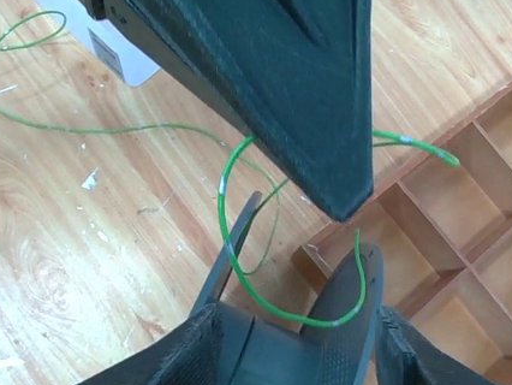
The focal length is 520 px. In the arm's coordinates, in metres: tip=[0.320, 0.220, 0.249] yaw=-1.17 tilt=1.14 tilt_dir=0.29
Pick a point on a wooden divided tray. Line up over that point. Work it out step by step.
Wooden divided tray: pixel (489, 206)
Going straight down, the gripper lands at: (257, 346)
Offset right in the image ≈ 0.208 m
Offset up in the image ≈ 0.133 m
Image right, in the arm's axes = (cos(yaw), sin(yaw)) = (cos(-1.17), sin(-1.17)) = (0.390, -0.921)
Image up, in the arm's axes = (-sin(yaw), cos(yaw)) = (0.921, 0.390)
Move = offset right · image right + offset up · image up = 0.208 · (0.390, -0.921) + 0.133 · (0.921, 0.390) = (0.204, -0.140) m
Target = tip + move = (0.320, 0.220) + (0.204, -0.140) = (0.524, 0.080) m
Distance to move = √(0.204² + (-0.140)²) = 0.247 m
Lined up already (within 0.02 m)? 0.247 ≥ 0.02, so no
